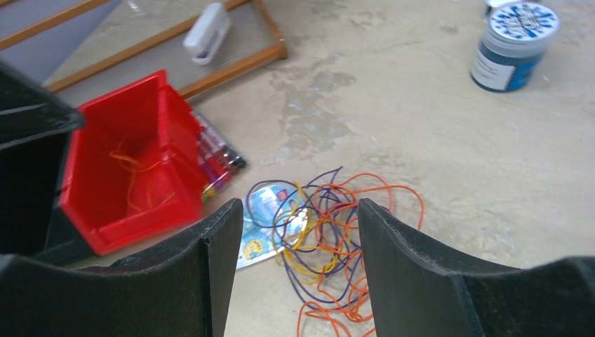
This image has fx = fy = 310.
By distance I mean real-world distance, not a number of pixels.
A straight line from pixel (x=320, y=142) to pixel (x=236, y=218) would be 25.4 centimetres long.
Depth-wise, pixel (x=320, y=142) exceeds pixel (x=103, y=302) by 32.3 centimetres.
Going straight from pixel (x=25, y=246) to pixel (x=103, y=302) covers 43.7 centimetres.
By my estimate, pixel (x=25, y=246) is 36.1 centimetres from the camera.
